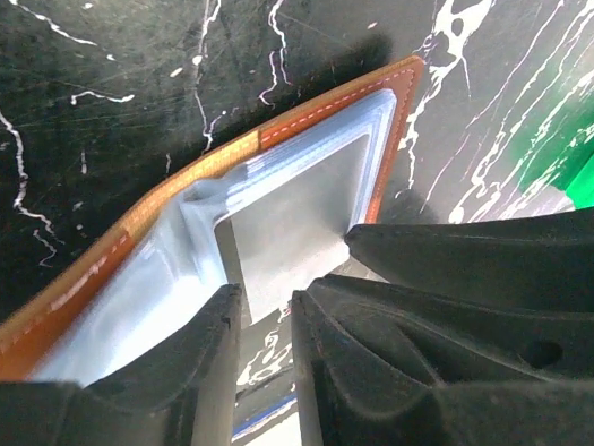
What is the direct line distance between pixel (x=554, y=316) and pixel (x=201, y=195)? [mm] 97 mm
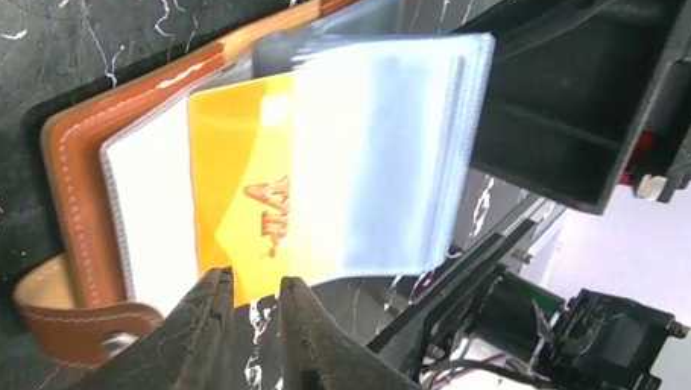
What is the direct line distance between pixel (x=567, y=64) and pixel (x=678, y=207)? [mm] 604 mm
